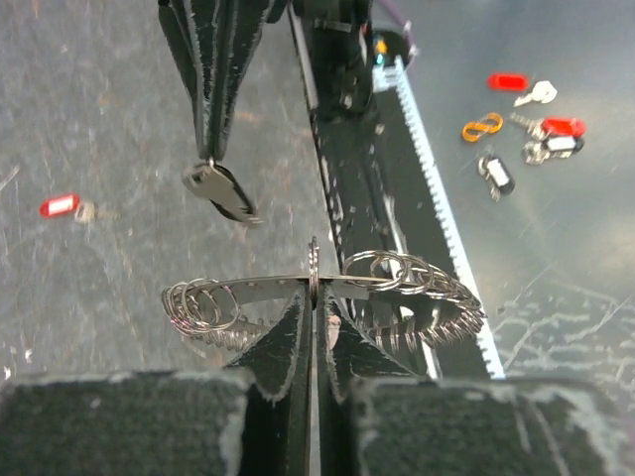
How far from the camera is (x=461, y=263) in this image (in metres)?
0.44

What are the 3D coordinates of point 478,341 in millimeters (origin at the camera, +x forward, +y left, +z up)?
(410, -155, -100)

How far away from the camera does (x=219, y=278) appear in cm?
45.5

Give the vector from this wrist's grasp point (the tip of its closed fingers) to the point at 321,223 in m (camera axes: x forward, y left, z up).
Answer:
(0.324, -0.006, 0.035)

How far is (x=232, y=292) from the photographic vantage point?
0.16 meters

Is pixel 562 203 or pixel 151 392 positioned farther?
pixel 562 203

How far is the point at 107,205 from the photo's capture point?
50.2 centimetres

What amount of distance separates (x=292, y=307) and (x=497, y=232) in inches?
15.39

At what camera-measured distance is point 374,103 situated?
20.97 inches

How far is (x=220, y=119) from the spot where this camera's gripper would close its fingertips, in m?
0.09

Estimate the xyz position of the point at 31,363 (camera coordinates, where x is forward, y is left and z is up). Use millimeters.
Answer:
(431, 289, -127)

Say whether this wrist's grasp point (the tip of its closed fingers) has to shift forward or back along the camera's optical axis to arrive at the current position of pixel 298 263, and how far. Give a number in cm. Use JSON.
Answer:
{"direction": "forward", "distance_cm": 30.7}

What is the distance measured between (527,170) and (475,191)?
67 millimetres

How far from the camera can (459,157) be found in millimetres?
496

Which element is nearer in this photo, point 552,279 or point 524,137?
point 552,279

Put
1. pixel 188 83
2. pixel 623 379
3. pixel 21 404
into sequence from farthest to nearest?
pixel 623 379, pixel 188 83, pixel 21 404

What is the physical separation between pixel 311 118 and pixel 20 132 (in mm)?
380

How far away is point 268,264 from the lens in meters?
0.46

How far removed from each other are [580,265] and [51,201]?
594 millimetres

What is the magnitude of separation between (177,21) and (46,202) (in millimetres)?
401

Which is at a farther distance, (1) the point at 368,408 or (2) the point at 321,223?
(2) the point at 321,223

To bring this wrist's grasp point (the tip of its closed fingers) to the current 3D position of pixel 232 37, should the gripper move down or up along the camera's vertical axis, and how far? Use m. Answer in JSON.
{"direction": "up", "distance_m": 0.100}

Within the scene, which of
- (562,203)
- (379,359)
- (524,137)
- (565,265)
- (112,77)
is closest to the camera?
(379,359)

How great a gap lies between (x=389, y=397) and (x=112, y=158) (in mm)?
571

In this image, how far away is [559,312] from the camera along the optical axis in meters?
0.41

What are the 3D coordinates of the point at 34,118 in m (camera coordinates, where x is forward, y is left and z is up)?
(0.565, 0.374, 0.158)

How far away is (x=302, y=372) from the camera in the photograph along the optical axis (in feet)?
0.26
